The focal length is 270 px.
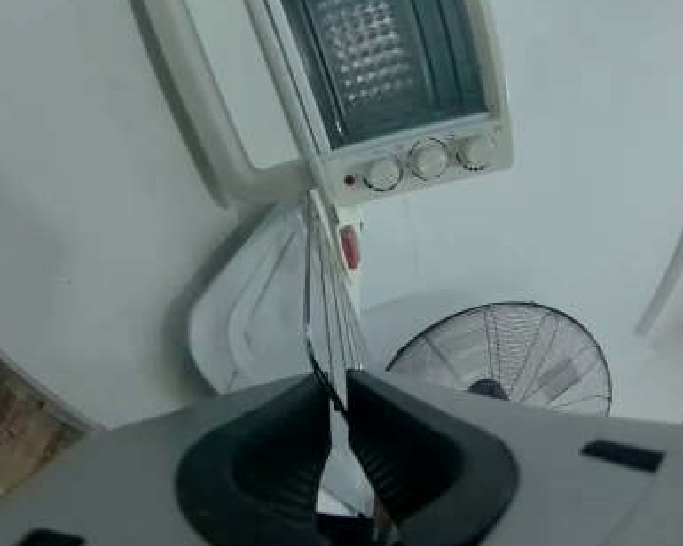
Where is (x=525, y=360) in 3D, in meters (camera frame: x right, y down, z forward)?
(0.544, 0.271, 0.708)

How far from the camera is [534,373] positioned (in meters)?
0.704

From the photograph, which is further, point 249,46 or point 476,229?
point 476,229

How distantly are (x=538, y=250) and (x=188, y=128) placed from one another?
93.5 centimetres

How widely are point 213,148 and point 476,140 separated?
0.303 m

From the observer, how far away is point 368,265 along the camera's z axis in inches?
30.71

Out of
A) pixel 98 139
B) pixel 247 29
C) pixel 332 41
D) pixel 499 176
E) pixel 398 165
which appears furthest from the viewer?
pixel 499 176

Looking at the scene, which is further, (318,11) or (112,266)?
(318,11)

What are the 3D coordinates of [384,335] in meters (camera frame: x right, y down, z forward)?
(0.158, 0.235, 0.992)

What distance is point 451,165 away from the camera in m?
0.314

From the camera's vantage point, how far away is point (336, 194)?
349 mm

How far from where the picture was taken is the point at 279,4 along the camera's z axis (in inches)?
8.24

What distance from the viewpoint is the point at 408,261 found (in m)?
0.771

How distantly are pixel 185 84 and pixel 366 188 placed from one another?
270 mm

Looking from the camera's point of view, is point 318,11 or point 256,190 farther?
point 318,11

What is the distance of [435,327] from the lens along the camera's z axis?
731mm

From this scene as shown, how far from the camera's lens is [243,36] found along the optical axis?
0.661 ft

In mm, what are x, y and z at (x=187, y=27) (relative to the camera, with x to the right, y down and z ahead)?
(-72, -113, 83)

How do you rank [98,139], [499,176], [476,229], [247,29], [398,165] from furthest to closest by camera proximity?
[476,229] > [499,176] > [398,165] > [247,29] > [98,139]

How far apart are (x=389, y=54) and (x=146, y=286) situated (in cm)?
54.5

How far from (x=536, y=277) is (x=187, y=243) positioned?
101.1 cm

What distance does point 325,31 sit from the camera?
14.86 inches

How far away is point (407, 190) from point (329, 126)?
13.4cm
